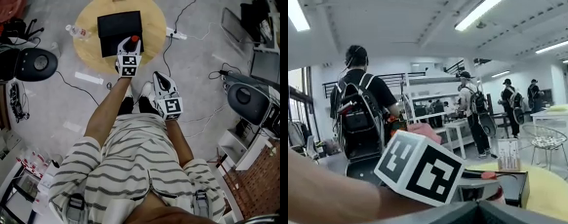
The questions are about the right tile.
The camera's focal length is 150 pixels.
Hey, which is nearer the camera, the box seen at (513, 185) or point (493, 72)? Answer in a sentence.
The nearer to the camera, of the box seen at (513, 185) and point (493, 72), is the box seen at (513, 185).
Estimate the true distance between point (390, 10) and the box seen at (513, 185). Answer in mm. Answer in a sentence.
The 3D distance between point (390, 10) and the box seen at (513, 185) comes to 3054 mm.
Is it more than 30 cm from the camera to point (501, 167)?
yes
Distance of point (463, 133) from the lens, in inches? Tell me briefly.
The distance from the camera to point (463, 133) is 143.1 in.
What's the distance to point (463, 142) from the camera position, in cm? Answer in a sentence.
From where the picture was taken, point (463, 142) is about 343.4 cm away.
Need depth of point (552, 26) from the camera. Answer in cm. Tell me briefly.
The camera sees point (552, 26) at a depth of 270.8 cm.
